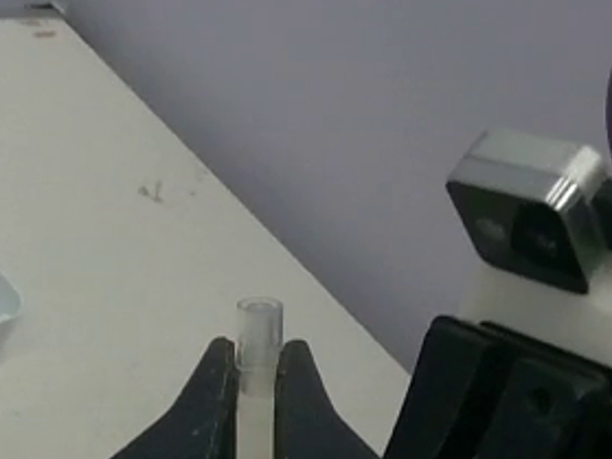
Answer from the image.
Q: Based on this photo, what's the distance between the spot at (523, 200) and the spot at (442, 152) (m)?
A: 0.560
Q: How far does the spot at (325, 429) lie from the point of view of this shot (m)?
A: 0.097
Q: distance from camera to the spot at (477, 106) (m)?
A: 0.754
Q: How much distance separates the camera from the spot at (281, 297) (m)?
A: 0.768
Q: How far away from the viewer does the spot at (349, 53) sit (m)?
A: 0.809
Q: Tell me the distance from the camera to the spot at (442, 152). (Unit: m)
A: 0.779
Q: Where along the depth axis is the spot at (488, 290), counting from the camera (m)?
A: 0.260
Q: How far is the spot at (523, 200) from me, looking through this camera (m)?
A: 0.226
